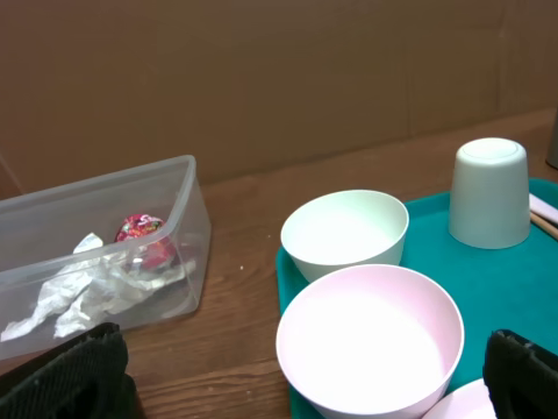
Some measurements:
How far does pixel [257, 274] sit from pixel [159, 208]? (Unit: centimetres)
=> 17.2cm
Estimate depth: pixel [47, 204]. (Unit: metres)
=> 0.485m
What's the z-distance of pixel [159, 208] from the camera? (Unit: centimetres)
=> 49.1cm
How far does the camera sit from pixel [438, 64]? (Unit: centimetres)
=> 54.6cm
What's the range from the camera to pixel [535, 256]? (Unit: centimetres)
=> 31.3cm
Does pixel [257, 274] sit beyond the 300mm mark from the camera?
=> yes
